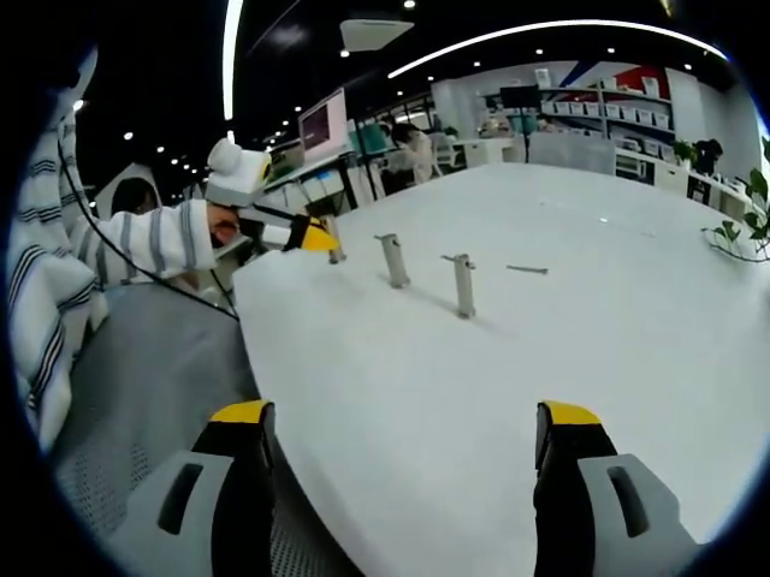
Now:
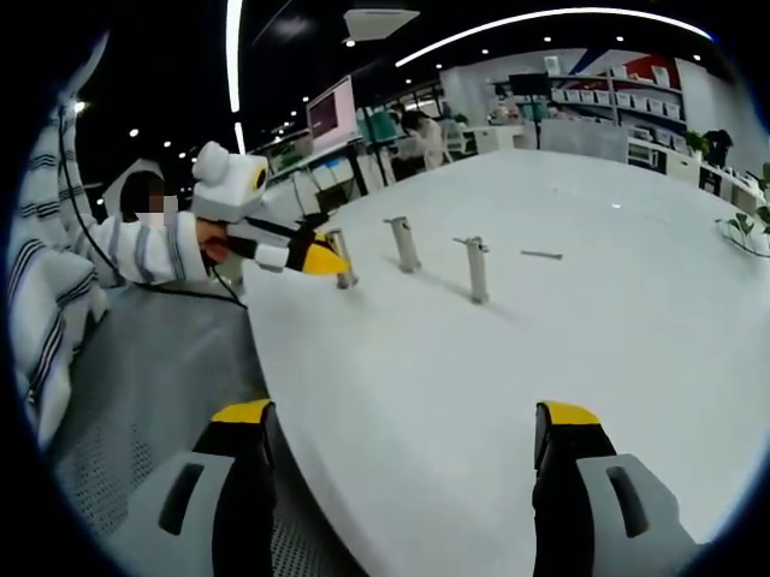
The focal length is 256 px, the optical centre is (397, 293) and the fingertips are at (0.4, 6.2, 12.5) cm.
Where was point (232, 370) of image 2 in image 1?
[224, 383]
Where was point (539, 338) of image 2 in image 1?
[525, 350]
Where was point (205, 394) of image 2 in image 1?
[199, 404]
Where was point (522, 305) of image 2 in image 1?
[508, 319]
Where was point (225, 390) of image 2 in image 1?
[218, 400]
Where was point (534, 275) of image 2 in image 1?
[521, 289]
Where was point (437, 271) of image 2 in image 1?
[425, 286]
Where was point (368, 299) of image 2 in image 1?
[360, 309]
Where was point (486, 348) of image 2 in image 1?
[473, 360]
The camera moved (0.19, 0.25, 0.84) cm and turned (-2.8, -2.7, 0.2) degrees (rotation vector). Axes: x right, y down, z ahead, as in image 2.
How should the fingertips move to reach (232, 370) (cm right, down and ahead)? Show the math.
In image 1: (224, 383)
Lens distortion: too large to triangulate
Depth by eye: about 22.6 cm
Right of the camera: about -17.9 cm
Down from the camera: about 8.5 cm
From the fingertips = (right, down, depth) - fingertips = (-17.9, 8.5, 22.6) - (0.4, 6.2, 12.5) = (-18.3, 2.3, 10.1) cm
Is that point where the fingertips would close? no
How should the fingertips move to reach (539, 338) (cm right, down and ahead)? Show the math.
In image 1: (525, 350)
Lens distortion: too large to triangulate
Depth by eye: about 17.8 cm
Right of the camera: about 11.3 cm
Down from the camera: about 3.6 cm
From the fingertips = (right, down, depth) - fingertips = (11.3, 3.6, 17.8) - (0.4, 6.2, 12.5) = (10.9, -2.6, 5.3) cm
Is that point where the fingertips would close? no
